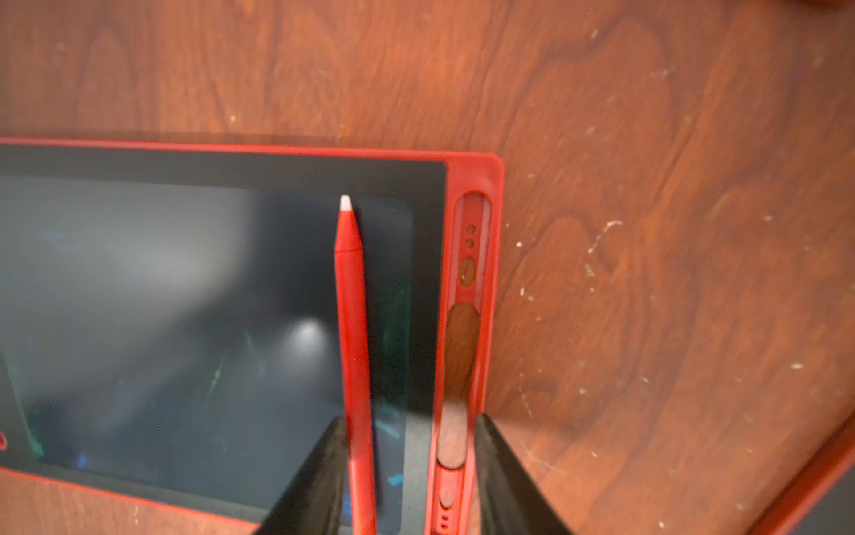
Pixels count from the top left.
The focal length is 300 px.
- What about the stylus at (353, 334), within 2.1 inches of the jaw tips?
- yes
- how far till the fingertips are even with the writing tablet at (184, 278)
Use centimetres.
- Approx. 2.3 centimetres.
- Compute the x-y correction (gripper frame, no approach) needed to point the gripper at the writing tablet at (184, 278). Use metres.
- Move 0.078 metres to the left and 0.040 metres up.
